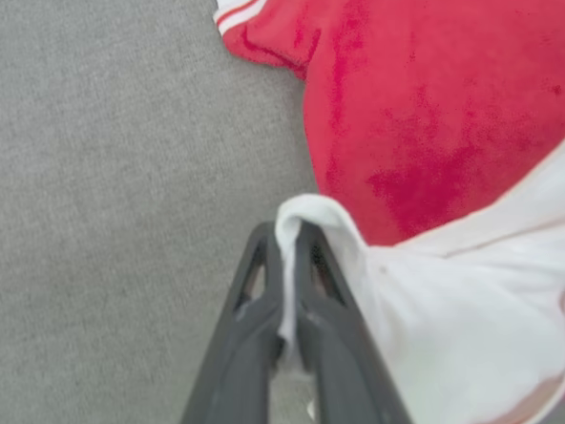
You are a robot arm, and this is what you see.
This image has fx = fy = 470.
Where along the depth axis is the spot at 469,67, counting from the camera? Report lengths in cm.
Somewhere near 22.4 centimetres.
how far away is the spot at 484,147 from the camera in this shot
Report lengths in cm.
Somewhere near 21.8 centimetres.
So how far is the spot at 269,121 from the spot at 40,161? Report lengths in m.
Roughly 0.125 metres.
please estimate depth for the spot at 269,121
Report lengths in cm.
Somewhere near 23.5 centimetres.
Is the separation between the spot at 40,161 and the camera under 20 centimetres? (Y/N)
N
